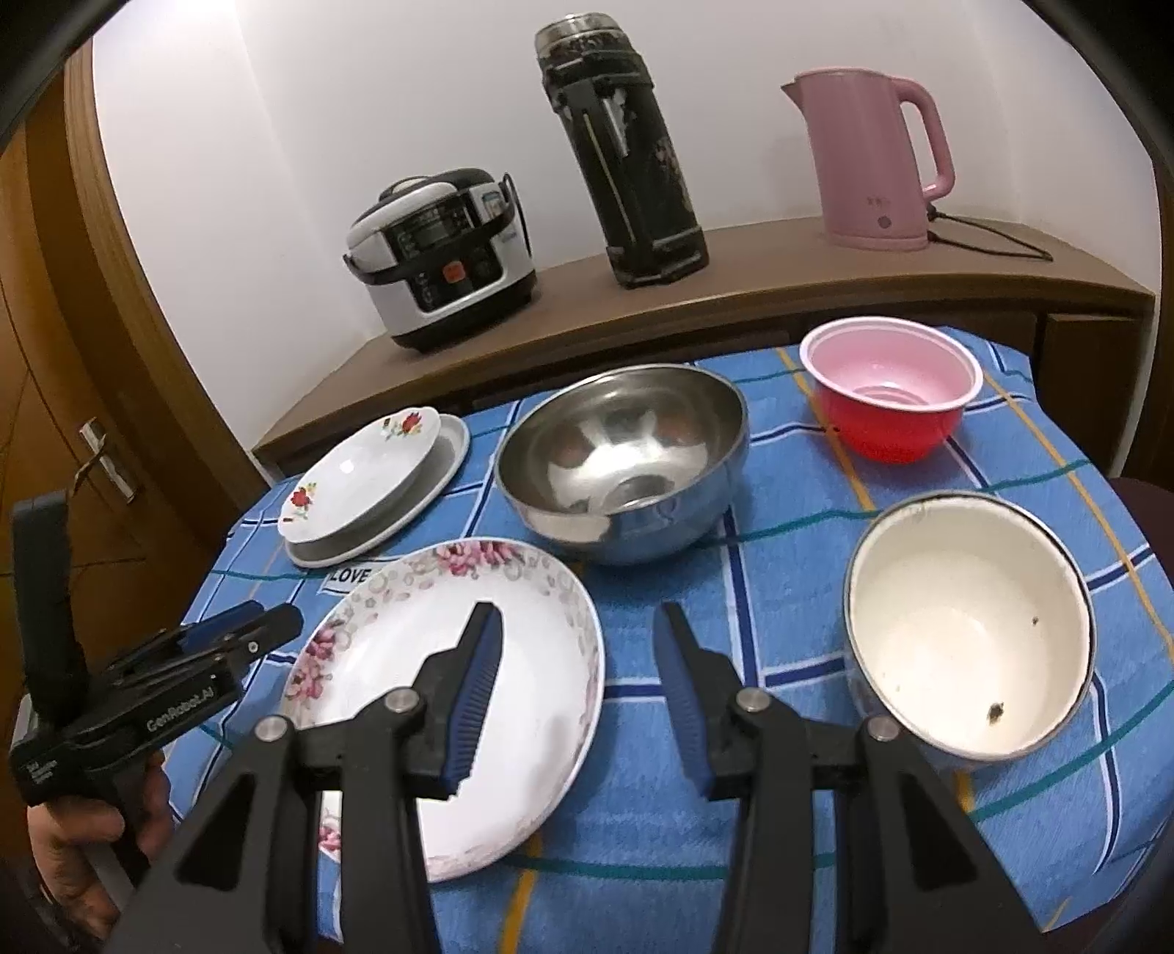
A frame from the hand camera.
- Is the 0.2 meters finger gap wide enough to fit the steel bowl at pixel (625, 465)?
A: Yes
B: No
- A
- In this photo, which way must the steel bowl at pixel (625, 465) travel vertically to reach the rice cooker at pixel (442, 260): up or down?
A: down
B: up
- B
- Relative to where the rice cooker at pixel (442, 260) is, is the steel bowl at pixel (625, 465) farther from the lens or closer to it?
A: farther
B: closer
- B
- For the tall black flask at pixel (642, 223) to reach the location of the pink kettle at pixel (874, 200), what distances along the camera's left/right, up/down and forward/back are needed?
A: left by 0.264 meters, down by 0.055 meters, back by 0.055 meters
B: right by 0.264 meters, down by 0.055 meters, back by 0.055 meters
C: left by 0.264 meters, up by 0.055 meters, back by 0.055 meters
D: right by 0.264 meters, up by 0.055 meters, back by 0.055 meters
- D
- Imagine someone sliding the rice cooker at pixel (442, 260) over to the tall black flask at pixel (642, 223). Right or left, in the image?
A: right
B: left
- A
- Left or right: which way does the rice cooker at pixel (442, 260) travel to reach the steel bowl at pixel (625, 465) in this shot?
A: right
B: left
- A
